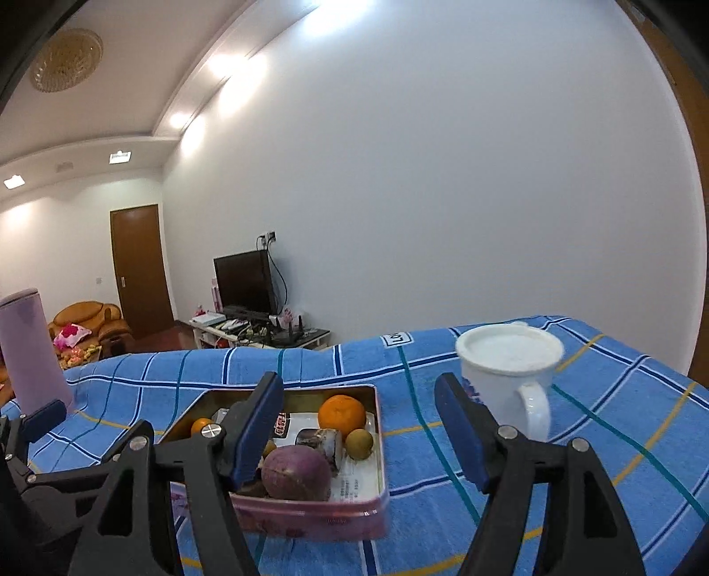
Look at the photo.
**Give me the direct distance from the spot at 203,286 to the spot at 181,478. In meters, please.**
3.18 m.

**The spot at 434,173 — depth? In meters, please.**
1.07 m.

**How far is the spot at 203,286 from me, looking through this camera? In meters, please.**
2.75 m.

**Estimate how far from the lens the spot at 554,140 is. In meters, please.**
0.71 m.

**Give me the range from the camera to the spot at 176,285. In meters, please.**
3.47 m.

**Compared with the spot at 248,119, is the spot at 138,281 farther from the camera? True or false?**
True.

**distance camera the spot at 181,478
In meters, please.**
0.06 m.

